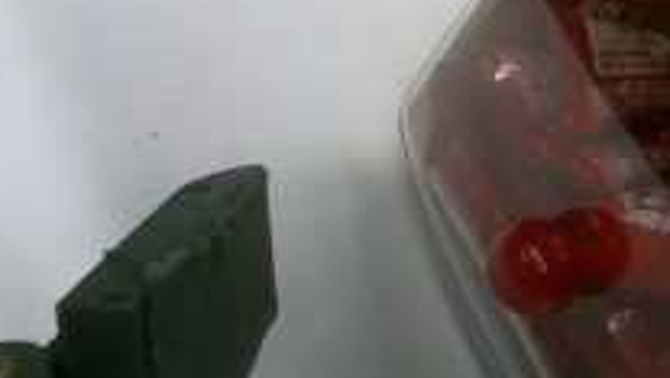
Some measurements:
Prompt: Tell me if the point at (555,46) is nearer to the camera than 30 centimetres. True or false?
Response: True

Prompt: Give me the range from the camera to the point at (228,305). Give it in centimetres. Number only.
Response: 8.5

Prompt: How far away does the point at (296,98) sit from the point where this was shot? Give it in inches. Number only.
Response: 7.9

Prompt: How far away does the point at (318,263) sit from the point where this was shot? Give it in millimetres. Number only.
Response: 173

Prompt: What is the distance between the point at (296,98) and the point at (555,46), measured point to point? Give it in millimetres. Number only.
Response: 83

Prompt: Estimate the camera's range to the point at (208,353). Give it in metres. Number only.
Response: 0.081

